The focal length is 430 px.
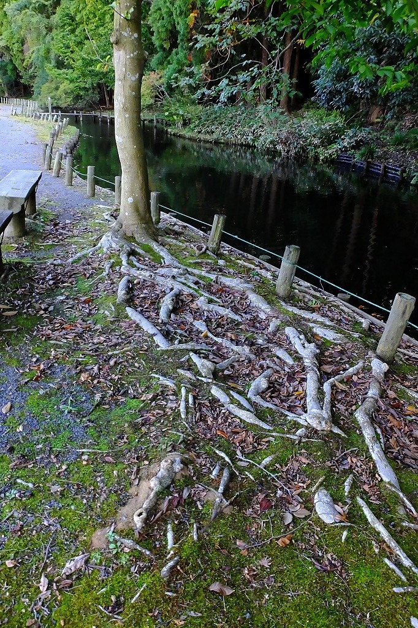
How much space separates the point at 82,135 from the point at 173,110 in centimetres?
683

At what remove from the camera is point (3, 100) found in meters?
45.6

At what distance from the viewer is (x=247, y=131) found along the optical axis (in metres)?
27.4

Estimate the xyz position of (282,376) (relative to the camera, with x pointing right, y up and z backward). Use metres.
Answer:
(0.77, -0.65, -4.50)

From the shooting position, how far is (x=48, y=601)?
8.34ft

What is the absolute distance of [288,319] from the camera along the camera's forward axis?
564 cm

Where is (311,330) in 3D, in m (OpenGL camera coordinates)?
(1.29, -0.21, -5.46)

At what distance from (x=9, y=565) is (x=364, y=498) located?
2541mm

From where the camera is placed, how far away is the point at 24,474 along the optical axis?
328 cm

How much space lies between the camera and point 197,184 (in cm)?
1822

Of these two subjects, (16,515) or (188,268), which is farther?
(188,268)

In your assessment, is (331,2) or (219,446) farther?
(331,2)

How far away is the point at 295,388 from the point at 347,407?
1.74 ft

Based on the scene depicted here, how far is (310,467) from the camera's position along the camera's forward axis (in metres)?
3.51

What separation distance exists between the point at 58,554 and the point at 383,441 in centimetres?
276

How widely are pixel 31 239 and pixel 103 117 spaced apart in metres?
36.9

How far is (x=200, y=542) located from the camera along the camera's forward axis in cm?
290

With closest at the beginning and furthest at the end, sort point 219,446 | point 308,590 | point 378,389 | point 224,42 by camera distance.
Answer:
point 308,590
point 219,446
point 378,389
point 224,42

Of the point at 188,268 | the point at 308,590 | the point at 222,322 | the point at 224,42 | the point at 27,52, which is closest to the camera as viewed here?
the point at 308,590

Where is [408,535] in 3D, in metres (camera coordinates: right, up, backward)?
(1.45, -1.61, -3.13)

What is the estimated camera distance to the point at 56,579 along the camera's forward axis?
264cm

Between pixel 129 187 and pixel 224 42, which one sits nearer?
pixel 129 187

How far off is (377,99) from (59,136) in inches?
694
